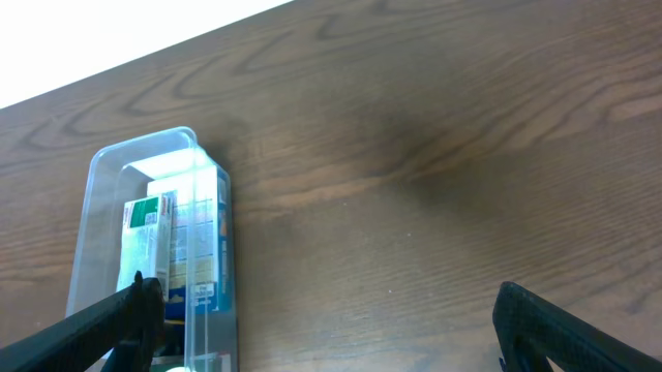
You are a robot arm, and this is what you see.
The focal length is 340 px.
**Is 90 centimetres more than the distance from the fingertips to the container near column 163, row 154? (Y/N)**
Y

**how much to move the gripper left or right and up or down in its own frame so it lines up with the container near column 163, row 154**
left 19.4 centimetres / down 5.9 centimetres

